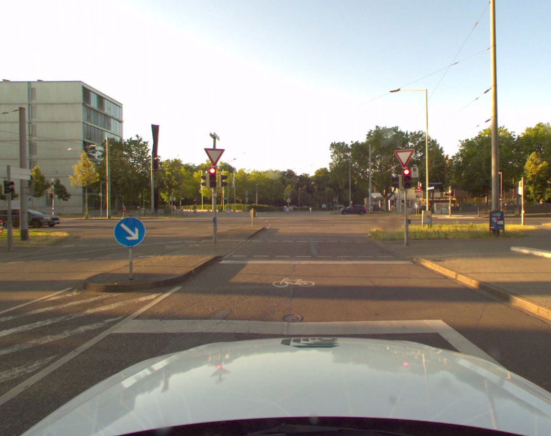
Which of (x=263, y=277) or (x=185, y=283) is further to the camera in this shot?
(x=263, y=277)

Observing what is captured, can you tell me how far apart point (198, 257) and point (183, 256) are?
687mm

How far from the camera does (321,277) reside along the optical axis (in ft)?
25.7

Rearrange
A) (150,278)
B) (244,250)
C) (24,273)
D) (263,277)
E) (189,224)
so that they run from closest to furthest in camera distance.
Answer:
(150,278) < (263,277) < (24,273) < (244,250) < (189,224)

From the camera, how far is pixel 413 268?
28.4 ft

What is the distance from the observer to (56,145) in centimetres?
7222

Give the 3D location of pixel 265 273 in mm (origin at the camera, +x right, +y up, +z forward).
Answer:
(-204, -1300, 8368)

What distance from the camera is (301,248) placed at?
1341 cm

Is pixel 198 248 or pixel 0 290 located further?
pixel 198 248

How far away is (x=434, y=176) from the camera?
56.0 m

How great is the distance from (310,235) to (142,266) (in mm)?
10893

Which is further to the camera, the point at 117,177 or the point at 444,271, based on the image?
the point at 117,177

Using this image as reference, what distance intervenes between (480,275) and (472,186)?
61226mm

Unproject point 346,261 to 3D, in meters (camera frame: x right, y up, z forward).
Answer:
(2.14, -1.25, 10.07)

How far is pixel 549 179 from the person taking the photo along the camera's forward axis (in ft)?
32.0

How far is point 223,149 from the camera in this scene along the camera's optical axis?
14473 millimetres

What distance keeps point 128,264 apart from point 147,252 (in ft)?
9.09

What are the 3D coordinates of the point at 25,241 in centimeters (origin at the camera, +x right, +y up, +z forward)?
(-1181, -109, 1769)

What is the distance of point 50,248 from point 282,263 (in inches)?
476

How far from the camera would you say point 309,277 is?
25.3ft

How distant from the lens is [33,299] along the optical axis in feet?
21.7

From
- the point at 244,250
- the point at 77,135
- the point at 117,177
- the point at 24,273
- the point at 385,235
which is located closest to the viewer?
the point at 24,273

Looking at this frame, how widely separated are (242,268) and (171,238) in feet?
34.7
